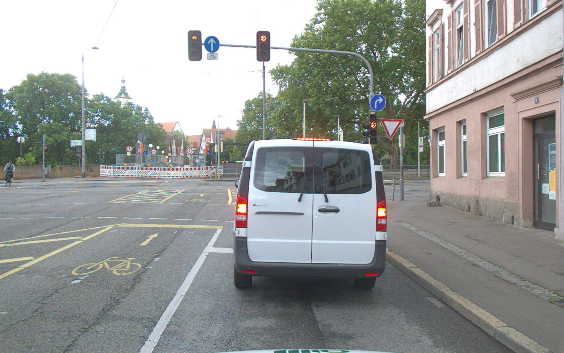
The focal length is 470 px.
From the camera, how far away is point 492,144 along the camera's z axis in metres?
14.0

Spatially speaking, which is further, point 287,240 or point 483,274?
point 483,274

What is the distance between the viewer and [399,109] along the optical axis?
5238 centimetres

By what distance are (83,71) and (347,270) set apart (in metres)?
46.2

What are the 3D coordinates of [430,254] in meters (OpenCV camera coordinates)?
(2.54, 1.35, 8.36)

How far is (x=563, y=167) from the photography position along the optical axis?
32.1 feet

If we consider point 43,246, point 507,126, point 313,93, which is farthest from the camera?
point 313,93

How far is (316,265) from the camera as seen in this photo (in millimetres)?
5425

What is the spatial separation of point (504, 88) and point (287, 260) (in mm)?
9569

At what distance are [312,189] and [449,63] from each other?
13.1 meters

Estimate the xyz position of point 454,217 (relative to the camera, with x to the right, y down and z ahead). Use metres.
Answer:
(4.88, 1.22, 13.76)

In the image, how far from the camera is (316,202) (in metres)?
5.43

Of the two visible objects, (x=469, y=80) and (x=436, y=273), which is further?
(x=469, y=80)

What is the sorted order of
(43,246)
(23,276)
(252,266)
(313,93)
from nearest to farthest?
(252,266) → (23,276) → (43,246) → (313,93)

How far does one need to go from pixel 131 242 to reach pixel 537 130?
9.56 meters

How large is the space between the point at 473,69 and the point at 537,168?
174 inches

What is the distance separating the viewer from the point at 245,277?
5.25 metres

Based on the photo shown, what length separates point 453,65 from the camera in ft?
53.5

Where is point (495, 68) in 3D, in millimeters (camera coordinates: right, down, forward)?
(5742, -2745, 13047)

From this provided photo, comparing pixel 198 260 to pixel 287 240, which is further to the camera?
pixel 198 260

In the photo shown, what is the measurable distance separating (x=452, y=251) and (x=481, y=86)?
713 centimetres

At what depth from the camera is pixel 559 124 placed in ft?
32.5

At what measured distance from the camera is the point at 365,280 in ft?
18.4
